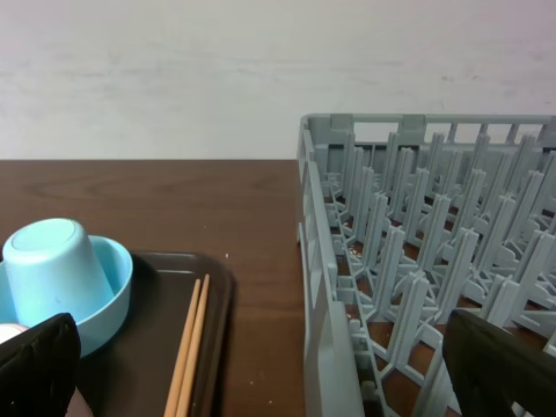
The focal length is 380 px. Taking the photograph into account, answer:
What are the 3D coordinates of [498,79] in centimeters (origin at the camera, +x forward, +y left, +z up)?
(57.2, -32.4, 19.1)

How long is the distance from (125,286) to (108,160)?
15.58 inches

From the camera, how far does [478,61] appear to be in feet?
1.834

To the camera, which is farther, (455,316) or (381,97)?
(381,97)

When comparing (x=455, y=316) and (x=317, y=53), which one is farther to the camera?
(x=317, y=53)

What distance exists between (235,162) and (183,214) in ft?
0.563

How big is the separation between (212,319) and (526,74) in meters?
0.569

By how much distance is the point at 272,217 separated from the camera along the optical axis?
0.470 metres

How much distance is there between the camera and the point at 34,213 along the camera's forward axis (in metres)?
0.460

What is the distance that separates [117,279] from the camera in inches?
12.18

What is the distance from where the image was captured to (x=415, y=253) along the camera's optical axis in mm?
409

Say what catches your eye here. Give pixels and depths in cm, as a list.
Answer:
- chopsticks (189,341): 28.9 cm

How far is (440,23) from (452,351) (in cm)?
55.5

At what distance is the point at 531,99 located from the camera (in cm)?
58.8

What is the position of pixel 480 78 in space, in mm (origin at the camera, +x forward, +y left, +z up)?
(570, -297, 192)

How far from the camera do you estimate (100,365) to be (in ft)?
0.899

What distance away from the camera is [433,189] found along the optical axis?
509mm

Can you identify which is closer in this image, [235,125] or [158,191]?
[158,191]
